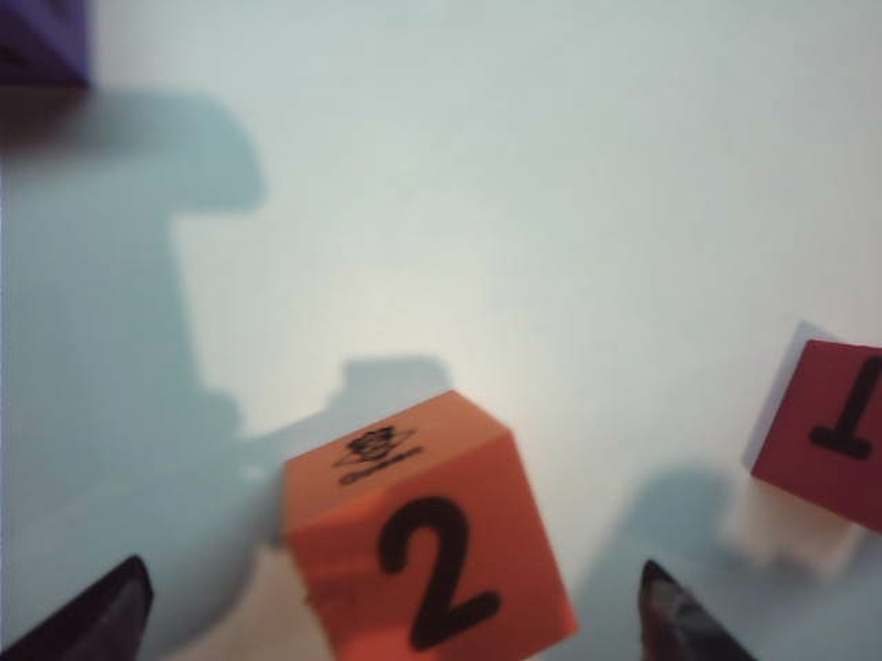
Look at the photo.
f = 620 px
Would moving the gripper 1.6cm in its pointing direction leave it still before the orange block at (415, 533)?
yes
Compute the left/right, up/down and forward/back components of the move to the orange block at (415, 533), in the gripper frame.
0.1cm right, then 2.1cm down, then 2.9cm forward
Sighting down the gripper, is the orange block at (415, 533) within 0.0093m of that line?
no
